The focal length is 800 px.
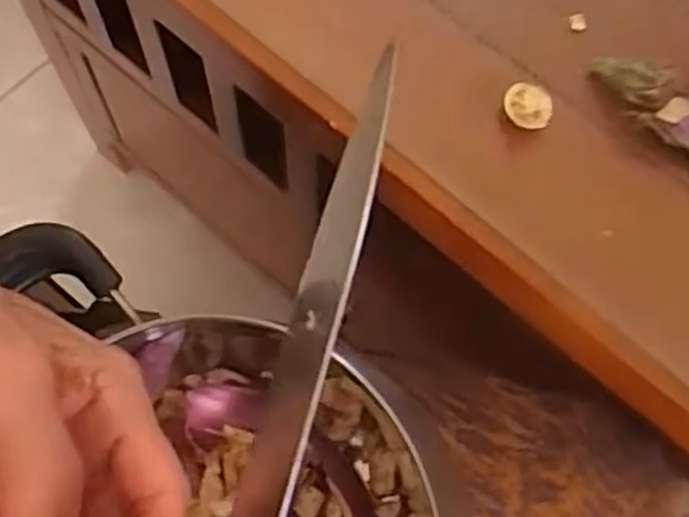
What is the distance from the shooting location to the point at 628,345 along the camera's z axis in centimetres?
32.2

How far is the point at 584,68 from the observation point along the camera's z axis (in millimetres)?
364

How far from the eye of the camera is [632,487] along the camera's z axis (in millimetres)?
343

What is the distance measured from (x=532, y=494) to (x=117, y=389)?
0.621ft

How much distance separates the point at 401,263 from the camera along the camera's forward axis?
53.0 centimetres

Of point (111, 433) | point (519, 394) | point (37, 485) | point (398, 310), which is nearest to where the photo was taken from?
point (37, 485)

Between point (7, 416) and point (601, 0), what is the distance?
31.4 centimetres

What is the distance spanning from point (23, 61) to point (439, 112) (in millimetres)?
709

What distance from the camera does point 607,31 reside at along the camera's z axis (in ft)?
1.212

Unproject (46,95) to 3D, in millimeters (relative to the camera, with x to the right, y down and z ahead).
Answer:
(-346, -188, 910)

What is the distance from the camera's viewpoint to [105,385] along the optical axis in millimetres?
234

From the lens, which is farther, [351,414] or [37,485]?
[351,414]

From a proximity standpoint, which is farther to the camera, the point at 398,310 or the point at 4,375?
the point at 398,310

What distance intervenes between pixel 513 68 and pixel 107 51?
1.149 ft

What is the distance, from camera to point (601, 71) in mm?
354

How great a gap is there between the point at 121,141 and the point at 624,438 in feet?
1.847

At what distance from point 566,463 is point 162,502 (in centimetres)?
18.4

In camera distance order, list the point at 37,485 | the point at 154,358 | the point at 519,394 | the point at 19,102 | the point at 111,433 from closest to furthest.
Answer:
the point at 37,485 < the point at 111,433 < the point at 154,358 < the point at 519,394 < the point at 19,102

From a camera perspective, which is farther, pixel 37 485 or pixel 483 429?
pixel 483 429

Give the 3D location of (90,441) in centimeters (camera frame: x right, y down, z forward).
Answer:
(-7.5, 5.4, 23.3)

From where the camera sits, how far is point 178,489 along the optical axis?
237 millimetres

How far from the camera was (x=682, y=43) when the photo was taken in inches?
14.57

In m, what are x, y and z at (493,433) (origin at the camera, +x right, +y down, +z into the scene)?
(0.065, 0.076, 0.350)
